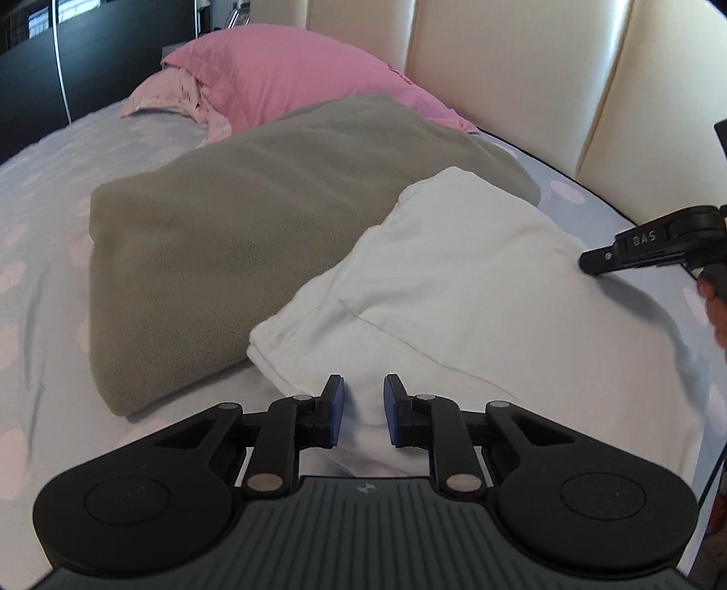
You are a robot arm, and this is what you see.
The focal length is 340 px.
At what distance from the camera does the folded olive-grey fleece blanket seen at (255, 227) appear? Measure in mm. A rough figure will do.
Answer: 248 mm.
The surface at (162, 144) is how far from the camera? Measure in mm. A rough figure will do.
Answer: 526 mm.
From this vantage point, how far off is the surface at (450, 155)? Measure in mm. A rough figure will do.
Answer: 376 mm.
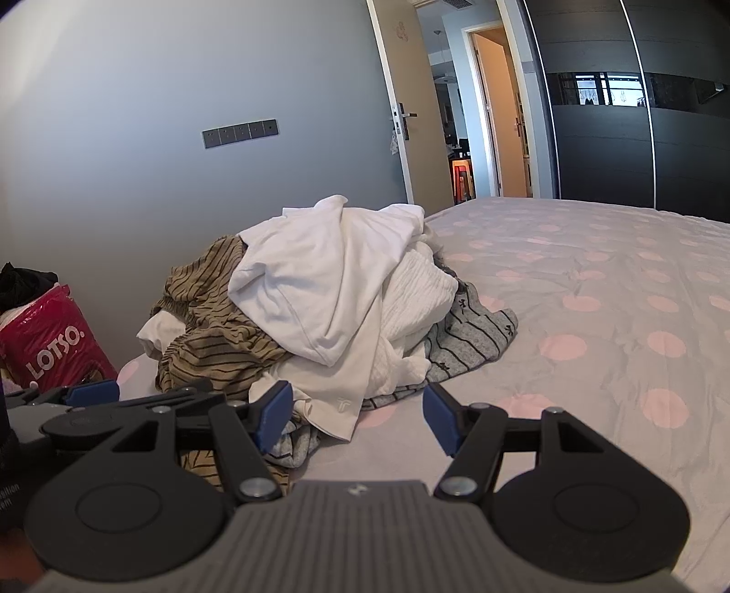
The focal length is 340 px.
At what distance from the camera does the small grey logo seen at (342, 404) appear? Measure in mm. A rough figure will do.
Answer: 380 mm.
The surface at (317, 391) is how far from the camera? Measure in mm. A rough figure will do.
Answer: 377 mm.
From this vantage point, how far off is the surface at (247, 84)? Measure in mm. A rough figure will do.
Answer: 1443 mm.
